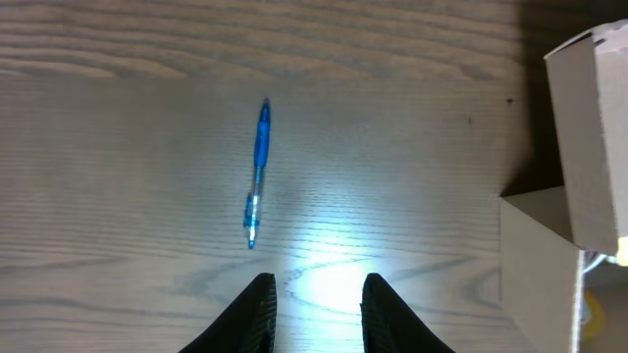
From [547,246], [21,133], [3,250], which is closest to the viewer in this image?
[547,246]

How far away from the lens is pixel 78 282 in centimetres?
33.5

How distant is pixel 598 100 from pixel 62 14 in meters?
0.39

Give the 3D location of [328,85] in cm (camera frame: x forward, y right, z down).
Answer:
(28.0, 1.1, -8.0)

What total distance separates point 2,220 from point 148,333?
18.6cm

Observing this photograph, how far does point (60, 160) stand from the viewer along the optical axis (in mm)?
294

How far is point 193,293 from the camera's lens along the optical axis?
34.3 cm

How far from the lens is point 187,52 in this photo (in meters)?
0.27

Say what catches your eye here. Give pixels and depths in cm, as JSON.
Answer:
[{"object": "blue pen", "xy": [257, 172], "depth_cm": 29.8}]

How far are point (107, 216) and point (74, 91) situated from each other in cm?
11.9

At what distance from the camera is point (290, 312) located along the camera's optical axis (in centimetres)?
35.3

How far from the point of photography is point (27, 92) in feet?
0.90

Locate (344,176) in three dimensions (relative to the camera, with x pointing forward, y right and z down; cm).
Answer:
(30.7, 2.8, 0.0)

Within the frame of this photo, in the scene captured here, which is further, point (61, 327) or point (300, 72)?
point (61, 327)

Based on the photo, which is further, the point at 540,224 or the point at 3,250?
the point at 3,250

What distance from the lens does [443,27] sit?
0.27m

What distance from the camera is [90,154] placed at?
0.960 ft

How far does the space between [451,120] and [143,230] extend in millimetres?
318
